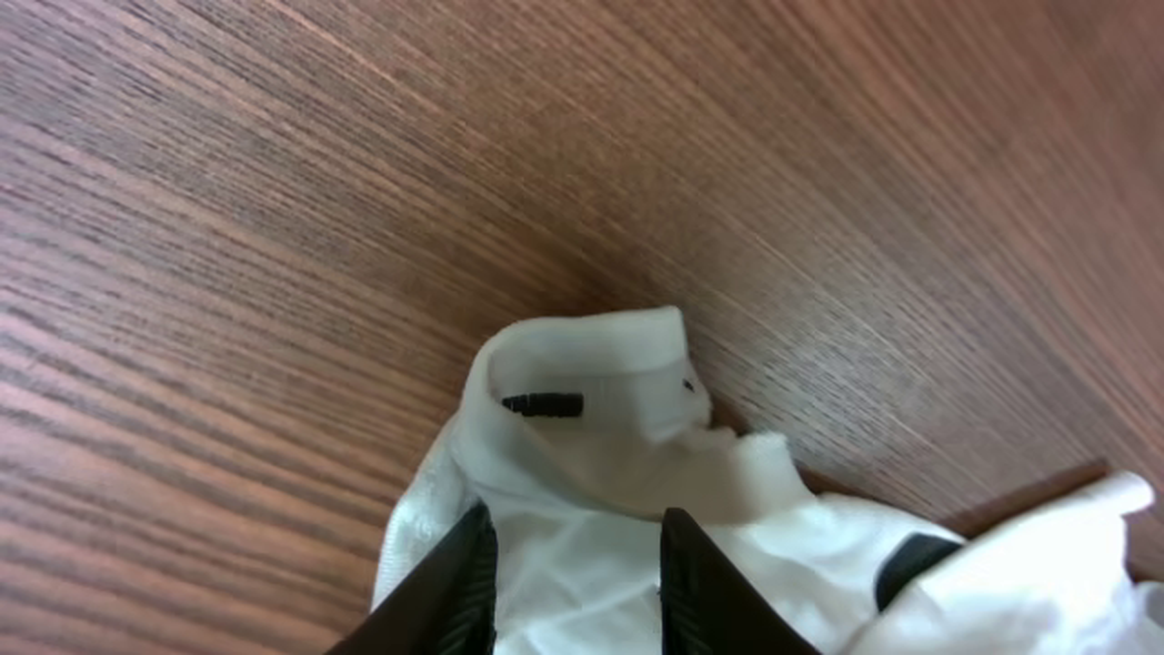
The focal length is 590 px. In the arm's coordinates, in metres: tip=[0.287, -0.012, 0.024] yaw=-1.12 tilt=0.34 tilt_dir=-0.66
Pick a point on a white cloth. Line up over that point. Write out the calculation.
White cloth: at (575, 479)
Spot straight below the gripper: (541, 464)
Gap right in the picture ~ 0.008 m
Gap up in the picture ~ -0.005 m
Picture right, in the arm's axes = (cos(yaw), sin(yaw)) = (cos(-1.12), sin(-1.12)) = (0.436, -0.900)
Picture up, in the arm's axes = (-sin(yaw), cos(yaw)) = (0.900, 0.436)
Move = gap right * picture right + gap up * picture up = 0.008 * (0.436, -0.900) + (-0.005) * (0.900, 0.436) = (-0.001, -0.009) m
Goal = tip + move = (0.287, -0.012) + (-0.001, -0.009) = (0.286, -0.021) m
Length of the move = sqrt((-0.001)**2 + (-0.009)**2) = 0.009 m
Already lined up (within 0.02 m)? 0.009 < 0.02, so yes
